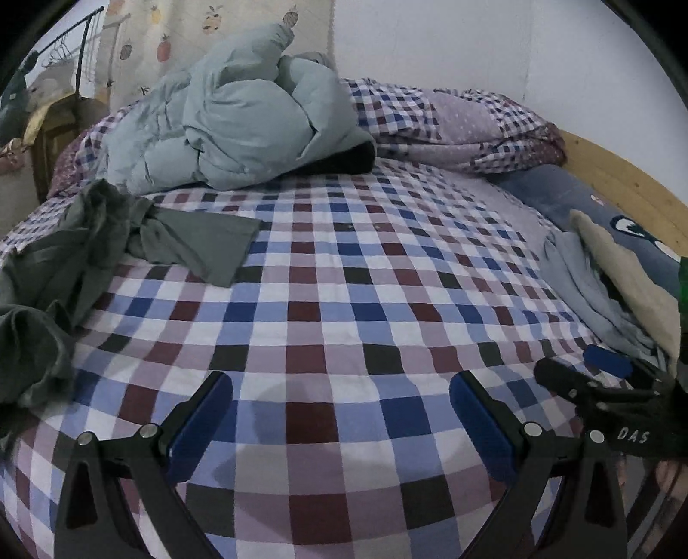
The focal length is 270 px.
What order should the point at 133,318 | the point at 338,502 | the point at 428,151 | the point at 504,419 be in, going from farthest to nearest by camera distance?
the point at 428,151, the point at 133,318, the point at 338,502, the point at 504,419

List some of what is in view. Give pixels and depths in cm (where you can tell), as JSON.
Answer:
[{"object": "wooden headboard", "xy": [623, 181]}, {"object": "checked bed", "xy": [344, 309], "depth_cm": 20.2}, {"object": "crumpled grey-green garment", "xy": [86, 253]}, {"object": "puffy light blue jacket", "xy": [232, 120], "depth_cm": 28.8}, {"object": "rolled checked quilt", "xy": [451, 124], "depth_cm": 59.7}]

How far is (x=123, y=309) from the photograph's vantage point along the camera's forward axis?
17.3 cm

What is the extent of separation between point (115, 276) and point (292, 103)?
0.329 m

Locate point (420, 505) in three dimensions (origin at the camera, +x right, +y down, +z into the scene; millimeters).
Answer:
(37, 95, 89)

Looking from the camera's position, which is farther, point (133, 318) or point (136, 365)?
point (133, 318)

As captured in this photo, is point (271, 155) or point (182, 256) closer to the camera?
point (182, 256)

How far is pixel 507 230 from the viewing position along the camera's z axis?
0.401 meters

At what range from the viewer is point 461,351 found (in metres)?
0.183

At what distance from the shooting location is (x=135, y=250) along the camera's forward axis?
23.2 cm

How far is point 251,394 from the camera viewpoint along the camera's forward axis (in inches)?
5.05

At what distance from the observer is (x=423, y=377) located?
6.22 inches

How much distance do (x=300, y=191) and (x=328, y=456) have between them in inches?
14.46

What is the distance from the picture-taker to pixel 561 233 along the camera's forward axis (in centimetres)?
30.9

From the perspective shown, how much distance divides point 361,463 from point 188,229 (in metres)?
0.300

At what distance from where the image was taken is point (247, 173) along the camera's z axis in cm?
33.7

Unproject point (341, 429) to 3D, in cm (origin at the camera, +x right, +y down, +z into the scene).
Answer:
(0.1, 6.4, 11.8)

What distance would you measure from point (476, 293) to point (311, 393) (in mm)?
200
